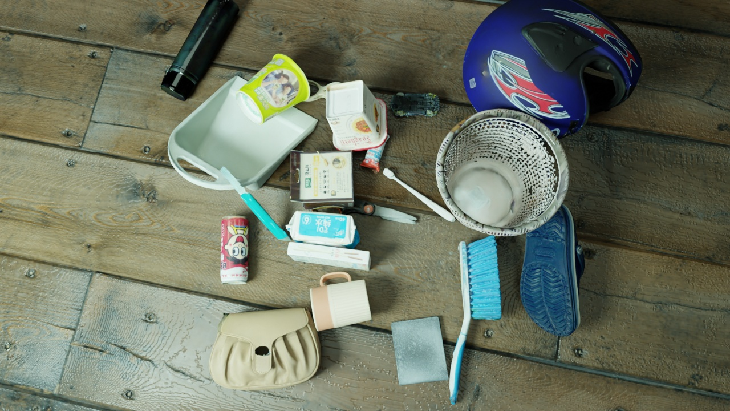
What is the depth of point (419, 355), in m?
1.00
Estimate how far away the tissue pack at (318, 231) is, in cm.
103.2
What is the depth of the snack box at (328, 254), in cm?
102.3
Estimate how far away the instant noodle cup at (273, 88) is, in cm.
107.4
